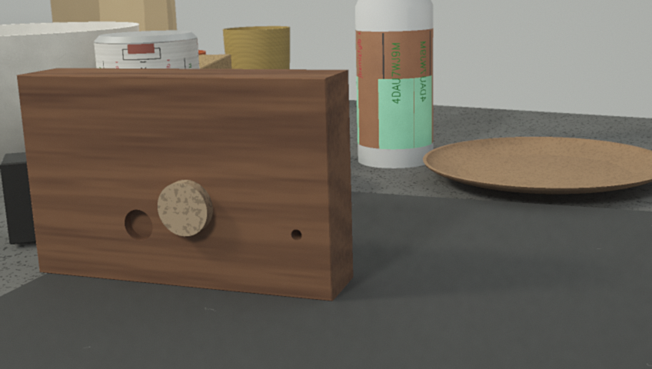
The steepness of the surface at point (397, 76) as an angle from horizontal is 90 degrees.
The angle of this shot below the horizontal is 14 degrees.
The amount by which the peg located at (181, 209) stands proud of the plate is 0.006 metres.
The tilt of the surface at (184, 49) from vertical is 0 degrees.
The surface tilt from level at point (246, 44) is 88 degrees.
